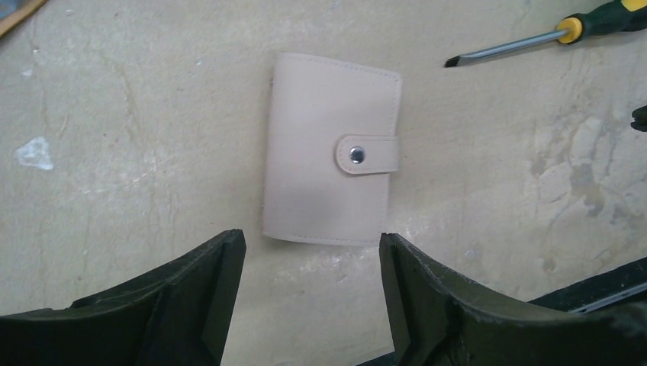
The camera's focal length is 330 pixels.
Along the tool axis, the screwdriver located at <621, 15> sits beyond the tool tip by one hundred sixty-five millimetres.
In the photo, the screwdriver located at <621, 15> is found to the right of the gripper.
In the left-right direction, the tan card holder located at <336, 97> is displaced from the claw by twelve millimetres to the right.
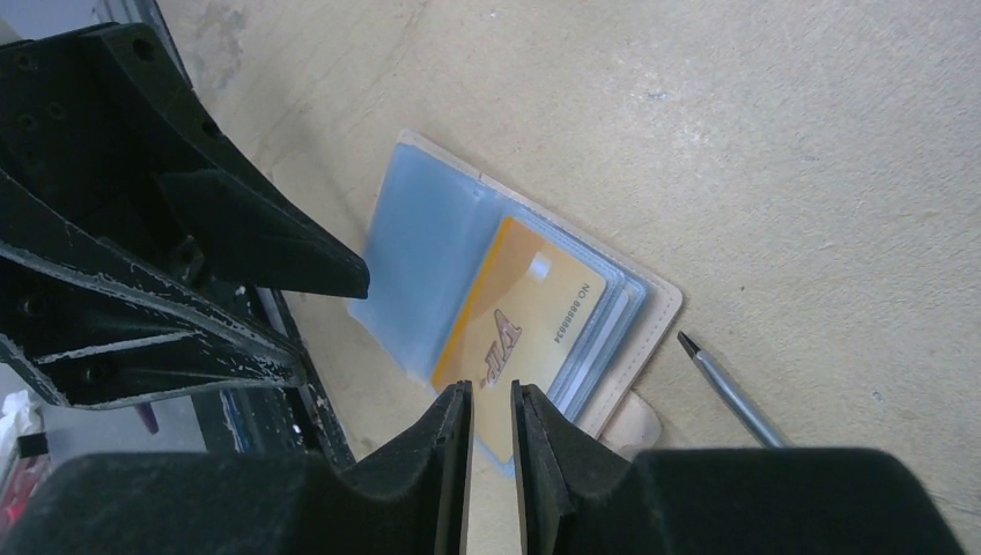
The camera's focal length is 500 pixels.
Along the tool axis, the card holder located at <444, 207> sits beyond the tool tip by ninety-three millimetres.
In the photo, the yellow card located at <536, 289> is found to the right of the gripper.
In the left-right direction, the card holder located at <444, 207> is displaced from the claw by twenty-two millimetres to the left.
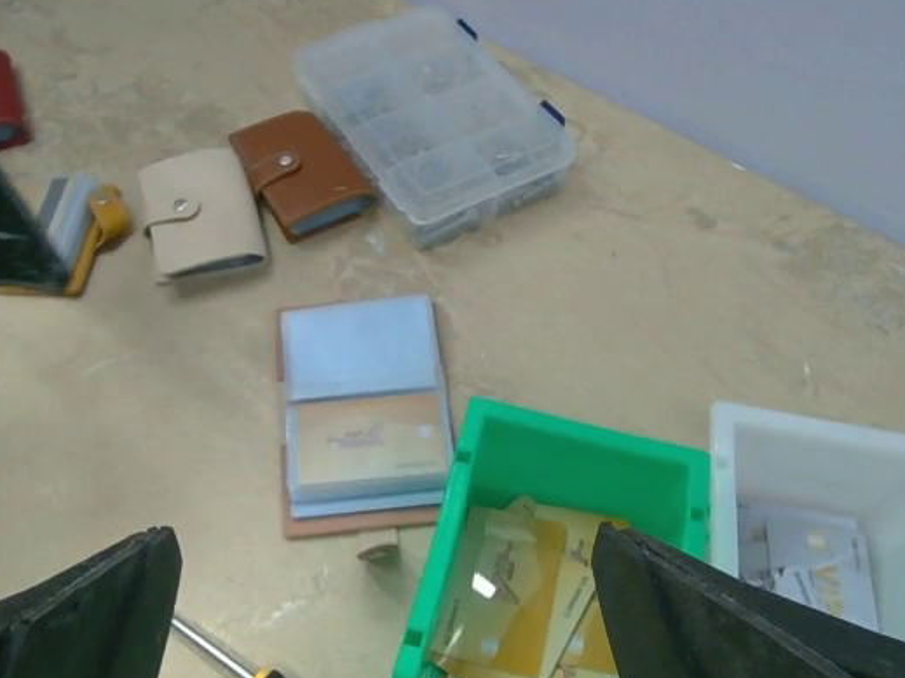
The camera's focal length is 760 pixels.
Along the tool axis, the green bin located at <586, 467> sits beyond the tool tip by one hundred forty-nine millimetres.
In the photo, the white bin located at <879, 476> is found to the right of the gripper.
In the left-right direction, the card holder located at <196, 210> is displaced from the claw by one hundred thirty-seven millimetres to the left.
